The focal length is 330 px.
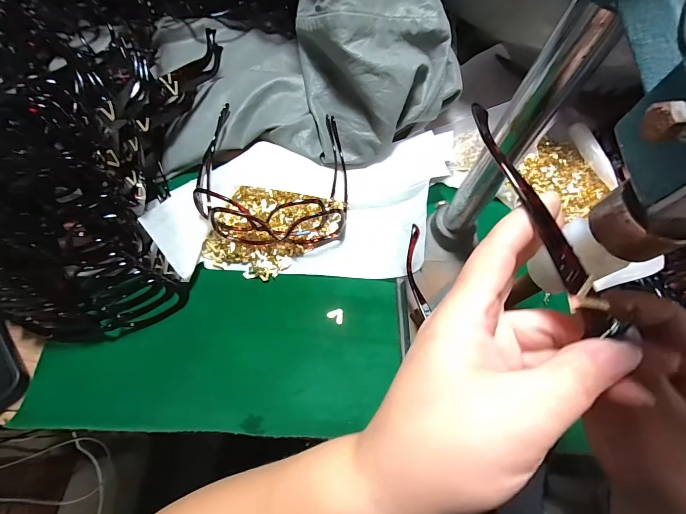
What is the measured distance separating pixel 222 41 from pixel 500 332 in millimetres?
567

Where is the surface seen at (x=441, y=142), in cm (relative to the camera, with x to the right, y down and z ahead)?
(11.7, -13.7, 39.7)

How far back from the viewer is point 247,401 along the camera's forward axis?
30.0 centimetres

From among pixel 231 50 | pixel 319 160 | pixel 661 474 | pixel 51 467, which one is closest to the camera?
pixel 661 474

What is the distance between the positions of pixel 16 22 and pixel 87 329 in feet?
1.131

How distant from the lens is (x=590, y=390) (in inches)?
4.65

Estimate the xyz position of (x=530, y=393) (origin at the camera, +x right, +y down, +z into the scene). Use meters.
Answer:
(0.065, 0.047, 0.115)

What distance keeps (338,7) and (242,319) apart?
0.318 metres

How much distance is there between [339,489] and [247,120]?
1.268ft

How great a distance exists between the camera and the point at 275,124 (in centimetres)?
38.6

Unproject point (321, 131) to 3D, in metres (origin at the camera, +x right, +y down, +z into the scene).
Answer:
(-0.026, -0.148, 0.392)

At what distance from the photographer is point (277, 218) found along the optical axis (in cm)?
36.7

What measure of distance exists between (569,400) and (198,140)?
1.369 ft

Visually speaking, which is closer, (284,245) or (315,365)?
(315,365)

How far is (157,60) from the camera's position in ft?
1.579

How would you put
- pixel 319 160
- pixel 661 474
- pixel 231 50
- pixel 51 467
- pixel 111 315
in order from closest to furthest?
pixel 661 474 → pixel 111 315 → pixel 319 160 → pixel 231 50 → pixel 51 467

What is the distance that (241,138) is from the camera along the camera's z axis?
39.9cm

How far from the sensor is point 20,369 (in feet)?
0.994

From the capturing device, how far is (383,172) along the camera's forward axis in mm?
414

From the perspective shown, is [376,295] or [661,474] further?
[376,295]

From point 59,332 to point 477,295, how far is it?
1.239 feet

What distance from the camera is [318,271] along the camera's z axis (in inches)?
14.10

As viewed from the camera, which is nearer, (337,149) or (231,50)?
(337,149)
